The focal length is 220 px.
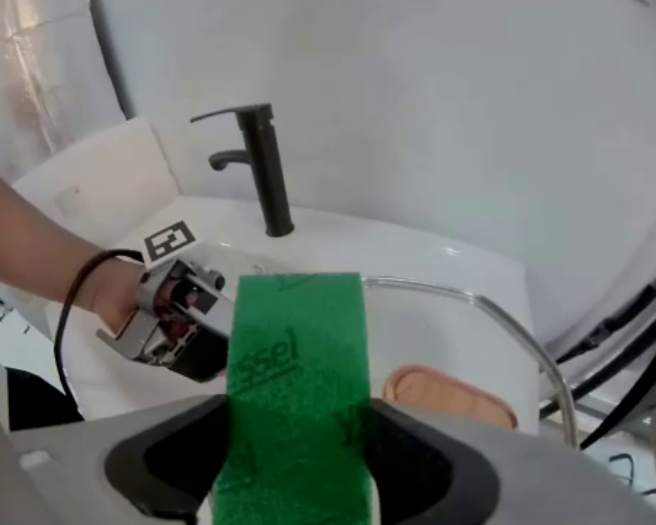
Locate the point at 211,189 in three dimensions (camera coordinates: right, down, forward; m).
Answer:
(-0.254, -0.168, 0.439)

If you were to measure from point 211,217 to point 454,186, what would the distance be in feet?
1.274

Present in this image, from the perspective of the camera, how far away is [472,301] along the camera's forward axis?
0.702 ft

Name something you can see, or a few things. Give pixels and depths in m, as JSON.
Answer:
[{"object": "sponge", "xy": [296, 410], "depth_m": 0.085}, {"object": "black faucet", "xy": [259, 170], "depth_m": 0.255}, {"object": "lid", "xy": [469, 339], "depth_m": 0.187}]

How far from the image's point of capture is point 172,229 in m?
0.203

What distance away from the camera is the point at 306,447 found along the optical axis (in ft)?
0.257

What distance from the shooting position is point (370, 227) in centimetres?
31.2

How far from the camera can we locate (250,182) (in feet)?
1.246

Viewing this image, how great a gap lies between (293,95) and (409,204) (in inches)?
8.52

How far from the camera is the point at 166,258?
0.569ft

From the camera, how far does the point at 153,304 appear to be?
150mm

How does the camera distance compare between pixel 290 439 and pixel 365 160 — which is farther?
pixel 365 160

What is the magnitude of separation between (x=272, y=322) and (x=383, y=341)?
0.132 metres

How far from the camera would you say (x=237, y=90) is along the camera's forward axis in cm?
28.4

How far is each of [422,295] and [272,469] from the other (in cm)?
20.7

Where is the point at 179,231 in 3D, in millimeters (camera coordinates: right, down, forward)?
(-155, -36, 200)

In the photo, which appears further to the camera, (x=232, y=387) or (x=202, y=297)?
(x=202, y=297)
